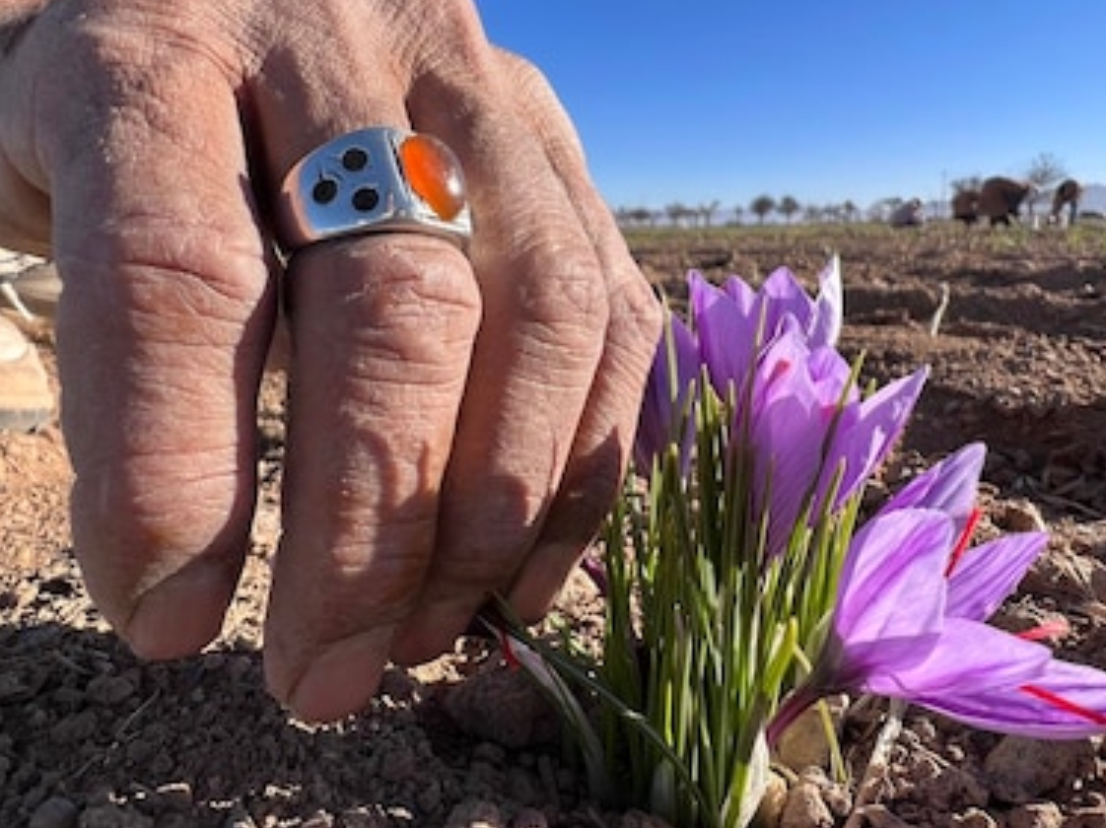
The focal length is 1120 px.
The real-world distance between the silver ring at 374,190 and the purple crocus flower at 950,628 is approximately 9.2 cm.
The distance between the lens and the saffron flower petal at 1051,702 is 13.8 cm.
The depth of the surface at 684,643 is 15.8 cm.
The depth of the purple crocus flower at 950,628 is 14.5 cm.
From the viewpoint of this photo, the silver ring is 13.6 cm away.
The camera depth at the surface at 119,42 is 13.4 cm.
Seen from the camera, the surface at 344,116 lies at a depth of 14.3 cm.
